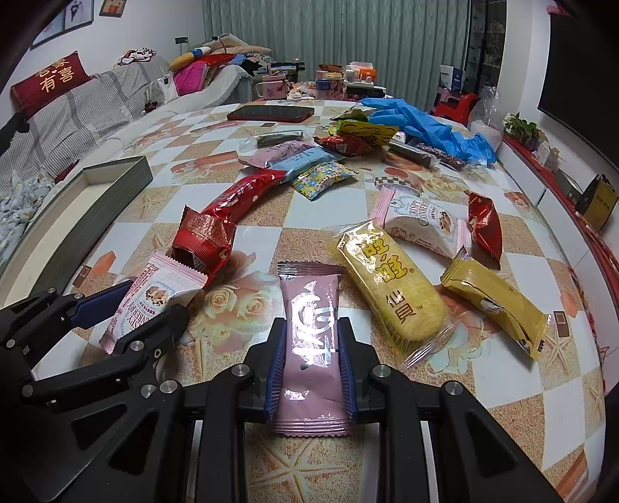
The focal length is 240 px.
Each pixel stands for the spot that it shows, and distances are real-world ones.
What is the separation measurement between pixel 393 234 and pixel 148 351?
171 mm

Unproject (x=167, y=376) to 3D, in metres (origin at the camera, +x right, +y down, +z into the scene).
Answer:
(-0.082, 0.063, 0.107)

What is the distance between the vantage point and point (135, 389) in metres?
0.055

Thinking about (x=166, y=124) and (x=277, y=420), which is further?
(x=166, y=124)

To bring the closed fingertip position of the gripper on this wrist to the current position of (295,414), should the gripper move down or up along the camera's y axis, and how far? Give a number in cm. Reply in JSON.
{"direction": "down", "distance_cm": 2.9}

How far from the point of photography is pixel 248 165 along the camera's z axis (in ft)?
0.734

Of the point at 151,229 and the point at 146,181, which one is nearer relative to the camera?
the point at 151,229

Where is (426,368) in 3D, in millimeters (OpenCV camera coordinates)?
(63, 57, 111)

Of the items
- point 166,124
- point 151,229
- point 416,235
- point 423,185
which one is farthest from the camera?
point 166,124

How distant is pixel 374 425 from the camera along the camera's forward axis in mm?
94

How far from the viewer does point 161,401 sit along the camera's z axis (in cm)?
5.4

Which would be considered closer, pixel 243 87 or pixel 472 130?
pixel 472 130

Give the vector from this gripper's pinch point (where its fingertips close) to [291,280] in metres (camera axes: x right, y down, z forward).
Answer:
(-0.012, -0.028, 0.002)

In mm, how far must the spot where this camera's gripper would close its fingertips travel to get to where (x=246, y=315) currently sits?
40

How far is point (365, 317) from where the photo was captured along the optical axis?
129 mm

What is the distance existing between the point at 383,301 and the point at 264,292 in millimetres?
69

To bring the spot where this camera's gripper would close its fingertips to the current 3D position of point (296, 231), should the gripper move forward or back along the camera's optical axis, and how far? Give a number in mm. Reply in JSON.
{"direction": "forward", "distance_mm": 46}

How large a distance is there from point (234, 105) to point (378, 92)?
65.3 cm

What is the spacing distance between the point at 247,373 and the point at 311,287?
63 millimetres

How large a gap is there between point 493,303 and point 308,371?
119mm

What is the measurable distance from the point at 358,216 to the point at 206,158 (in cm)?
21.5

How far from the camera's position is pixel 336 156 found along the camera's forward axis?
23.6cm

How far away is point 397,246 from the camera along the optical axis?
0.138 m

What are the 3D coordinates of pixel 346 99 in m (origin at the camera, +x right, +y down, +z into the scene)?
(0.140, -0.669, 0.790)

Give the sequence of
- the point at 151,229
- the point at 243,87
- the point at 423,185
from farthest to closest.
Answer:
the point at 243,87
the point at 423,185
the point at 151,229

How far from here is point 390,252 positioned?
0.135 meters

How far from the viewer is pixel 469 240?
0.170 m
